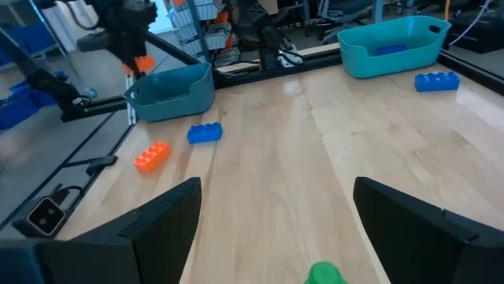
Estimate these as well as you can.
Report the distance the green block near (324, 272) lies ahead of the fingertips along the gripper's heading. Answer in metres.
0.063

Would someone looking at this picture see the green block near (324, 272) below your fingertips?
yes

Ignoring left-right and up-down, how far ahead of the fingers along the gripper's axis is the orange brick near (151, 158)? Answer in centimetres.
30.8

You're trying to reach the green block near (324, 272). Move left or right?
right

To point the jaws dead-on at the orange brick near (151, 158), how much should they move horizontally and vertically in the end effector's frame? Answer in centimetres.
18.8 to the left / 12.2 down

